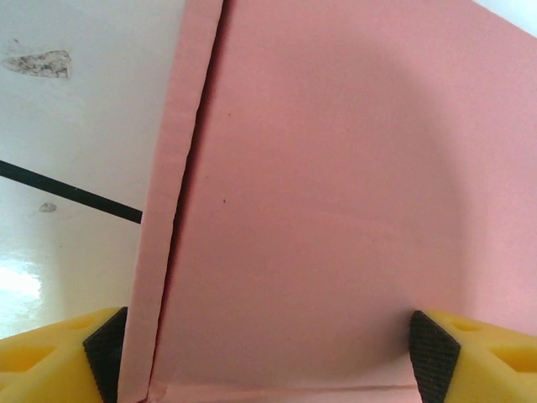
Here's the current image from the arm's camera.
the pink paper box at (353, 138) left-right relation to gripper ... Right
fingertip plane to the pink paper box ... 2.9 centimeters
Gripper-view vertical move to the pink paper box ... Up
